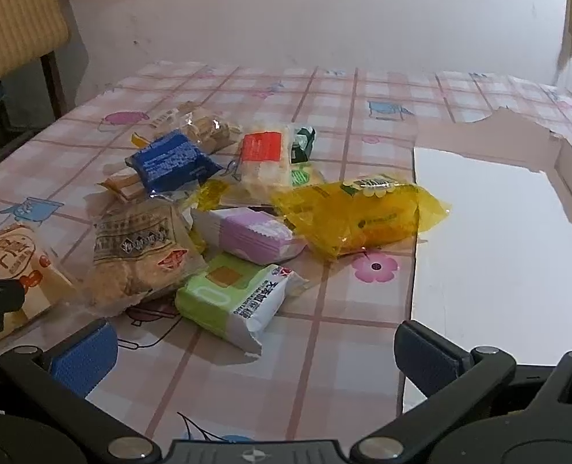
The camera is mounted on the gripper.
Input: Depth estimate for the spot at pixel column 86, row 222, please.
Output: Roughly 330 millimetres from the viewpoint.
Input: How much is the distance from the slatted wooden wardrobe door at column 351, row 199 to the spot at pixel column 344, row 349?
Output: This image doesn't seem to have a slatted wooden wardrobe door in it.
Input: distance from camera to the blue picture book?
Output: This photo doesn't show any blue picture book.
Input: I'd like to know the distance between the spot at pixel column 382, row 161 and the spot at pixel column 353, row 249.
Output: They're about 143 millimetres apart.
Input: At what distance from the camera does the white cardboard tray appear?
Output: Roughly 301 millimetres from the viewpoint.
